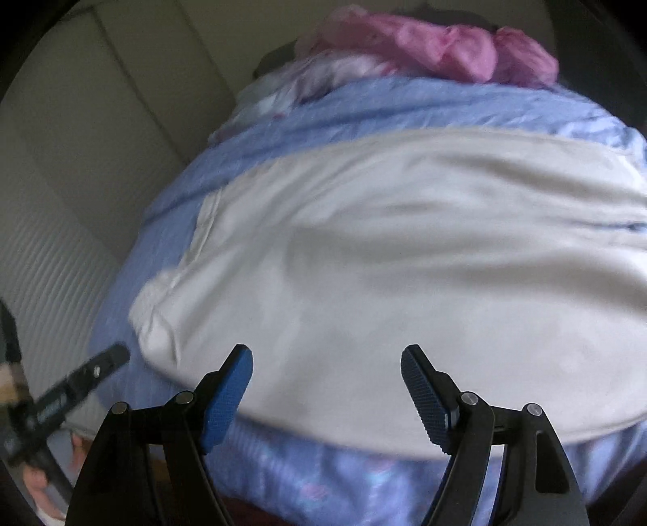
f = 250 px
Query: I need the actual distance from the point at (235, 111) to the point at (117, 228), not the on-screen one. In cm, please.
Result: 88.8
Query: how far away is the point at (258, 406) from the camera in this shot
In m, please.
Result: 0.195
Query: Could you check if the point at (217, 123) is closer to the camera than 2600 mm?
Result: yes
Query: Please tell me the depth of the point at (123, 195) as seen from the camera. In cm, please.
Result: 99.4
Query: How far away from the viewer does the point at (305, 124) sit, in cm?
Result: 51.9
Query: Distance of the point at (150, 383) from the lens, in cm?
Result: 25.9
